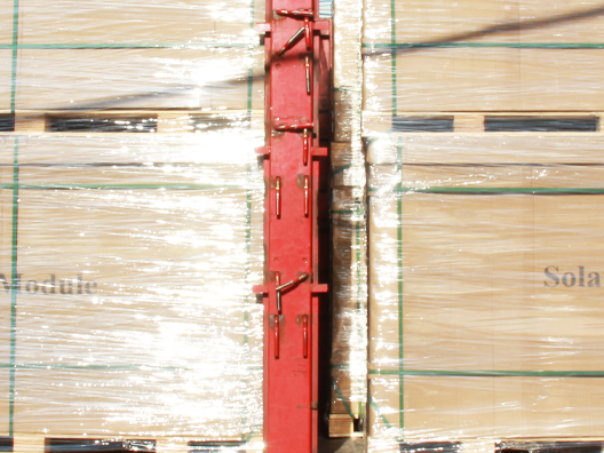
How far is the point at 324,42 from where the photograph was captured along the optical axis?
5214 millimetres

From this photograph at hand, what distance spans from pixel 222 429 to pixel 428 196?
1.26 m

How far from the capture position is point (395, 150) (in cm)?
414

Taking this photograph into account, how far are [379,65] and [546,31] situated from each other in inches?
27.8

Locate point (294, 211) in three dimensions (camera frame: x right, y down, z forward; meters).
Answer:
(-0.03, -0.06, 4.08)

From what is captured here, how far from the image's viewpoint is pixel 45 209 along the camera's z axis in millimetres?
4172

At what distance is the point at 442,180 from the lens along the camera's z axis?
414 centimetres

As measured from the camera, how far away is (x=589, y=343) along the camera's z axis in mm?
4133

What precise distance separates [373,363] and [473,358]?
40 cm

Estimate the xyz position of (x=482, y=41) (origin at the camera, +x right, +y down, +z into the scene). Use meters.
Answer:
(0.75, -0.77, 4.22)

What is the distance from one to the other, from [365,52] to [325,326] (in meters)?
1.40

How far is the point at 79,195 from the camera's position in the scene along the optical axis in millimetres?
4164

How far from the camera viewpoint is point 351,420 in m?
4.85

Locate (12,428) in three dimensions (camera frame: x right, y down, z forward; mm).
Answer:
(-1193, 830, 4200)

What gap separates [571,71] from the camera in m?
4.21

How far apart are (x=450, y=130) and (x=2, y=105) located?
1.87 metres

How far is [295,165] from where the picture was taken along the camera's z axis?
409 cm

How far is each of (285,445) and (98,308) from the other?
3.08 ft
